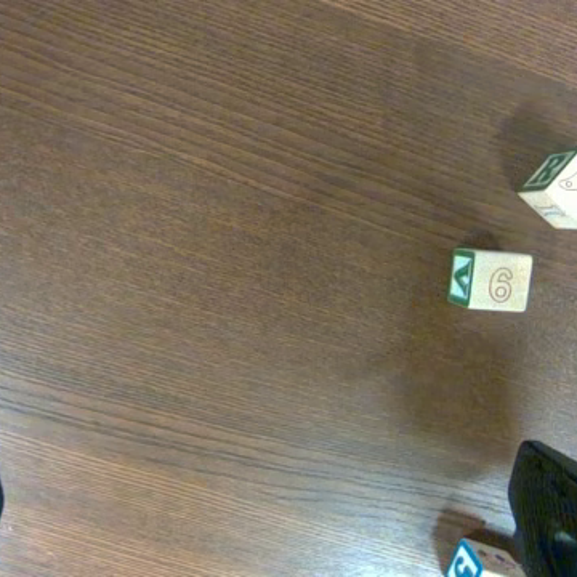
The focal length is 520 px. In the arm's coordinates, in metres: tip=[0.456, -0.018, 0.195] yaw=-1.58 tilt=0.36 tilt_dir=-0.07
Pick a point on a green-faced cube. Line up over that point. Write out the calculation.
Green-faced cube: pixel (572, 186)
Spot straight below the gripper: (249, 315)
Error right in the image ≈ 0.162 m
Error up in the image ≈ 0.072 m
Image right, in the arm's axes = (cos(yaw), sin(yaw)) = (cos(-1.58), sin(-1.58)) = (-0.009, -1.000)
Image up, in the arm's axes = (-sin(yaw), cos(yaw)) = (1.000, -0.009)
Move = error right × image right + error up × image up = 0.162 × (-0.009, -1.000) + 0.072 × (1.000, -0.009) = (0.071, -0.163) m
Target = tip + move = (0.456, -0.018) + (0.071, -0.163) = (0.527, -0.181) m
Distance to move = √(0.071² + (-0.163)²) = 0.178 m
Lined up already (within 0.02 m)? 0.178 ≥ 0.02, so no
